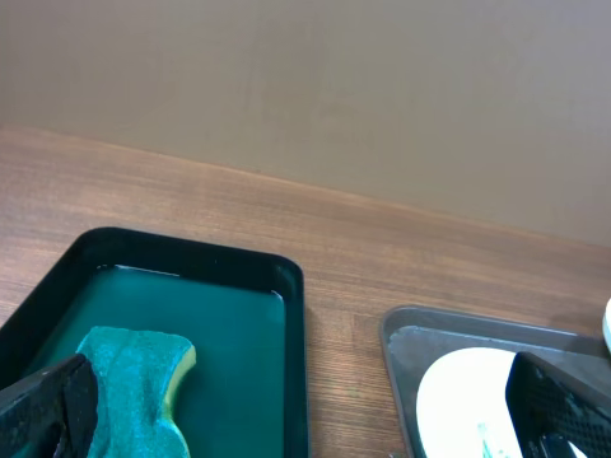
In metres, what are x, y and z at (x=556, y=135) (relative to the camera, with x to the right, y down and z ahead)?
(0.353, -0.131, 0.579)

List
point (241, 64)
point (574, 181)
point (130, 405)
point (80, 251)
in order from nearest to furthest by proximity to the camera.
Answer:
point (130, 405) < point (80, 251) < point (241, 64) < point (574, 181)

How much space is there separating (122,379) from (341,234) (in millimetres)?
320

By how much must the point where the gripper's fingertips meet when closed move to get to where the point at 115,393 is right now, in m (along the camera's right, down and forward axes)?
(-0.105, 0.058, 0.133)

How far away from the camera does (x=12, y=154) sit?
0.50m

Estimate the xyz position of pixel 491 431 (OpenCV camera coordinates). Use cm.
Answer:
(13.4, 14.6, 29.6)

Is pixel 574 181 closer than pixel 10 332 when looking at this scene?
No

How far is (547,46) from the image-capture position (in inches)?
20.38

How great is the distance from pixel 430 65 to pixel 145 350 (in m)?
0.47

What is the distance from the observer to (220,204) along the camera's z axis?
506mm

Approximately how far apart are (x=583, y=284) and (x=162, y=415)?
54.1 centimetres

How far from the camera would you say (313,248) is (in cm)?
46.6

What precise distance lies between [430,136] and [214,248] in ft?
1.22

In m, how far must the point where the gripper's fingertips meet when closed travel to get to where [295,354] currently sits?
0.21

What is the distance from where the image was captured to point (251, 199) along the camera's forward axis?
53.6cm

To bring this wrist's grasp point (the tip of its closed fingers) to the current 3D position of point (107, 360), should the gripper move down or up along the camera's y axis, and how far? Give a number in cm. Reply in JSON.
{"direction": "down", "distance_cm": 4.5}

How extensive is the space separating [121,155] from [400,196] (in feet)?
1.32

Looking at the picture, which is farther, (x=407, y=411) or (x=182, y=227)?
(x=182, y=227)

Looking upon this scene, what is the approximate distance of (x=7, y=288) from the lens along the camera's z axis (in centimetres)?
31.9

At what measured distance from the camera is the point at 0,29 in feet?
1.66

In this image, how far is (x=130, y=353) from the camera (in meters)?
0.25

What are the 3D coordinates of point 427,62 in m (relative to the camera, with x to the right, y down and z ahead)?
(0.155, -0.213, 0.528)

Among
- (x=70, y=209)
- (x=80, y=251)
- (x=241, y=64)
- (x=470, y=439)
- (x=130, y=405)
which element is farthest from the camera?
(x=241, y=64)

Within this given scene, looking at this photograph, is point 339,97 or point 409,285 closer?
point 409,285

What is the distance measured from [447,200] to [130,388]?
527 mm

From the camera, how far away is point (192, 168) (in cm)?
57.3

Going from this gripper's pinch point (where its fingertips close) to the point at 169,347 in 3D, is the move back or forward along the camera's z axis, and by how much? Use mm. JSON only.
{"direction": "forward", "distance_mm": 167}
